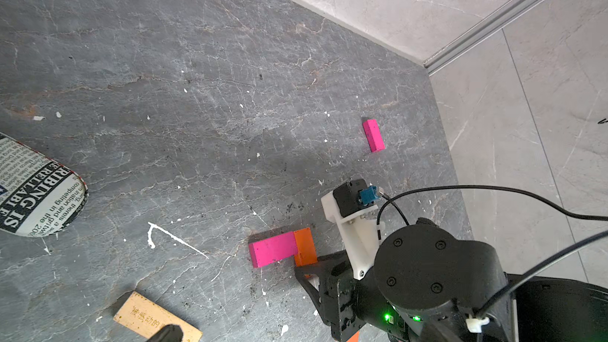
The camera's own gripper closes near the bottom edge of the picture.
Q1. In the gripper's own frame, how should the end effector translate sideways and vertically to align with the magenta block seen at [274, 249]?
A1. Left: 1.3 inches, down: 4.1 inches

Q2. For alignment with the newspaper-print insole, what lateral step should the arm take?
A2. Left: 8.3 inches

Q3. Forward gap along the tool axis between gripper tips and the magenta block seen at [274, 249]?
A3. 7.5 inches

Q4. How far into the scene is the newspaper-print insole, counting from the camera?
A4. 7.2 inches

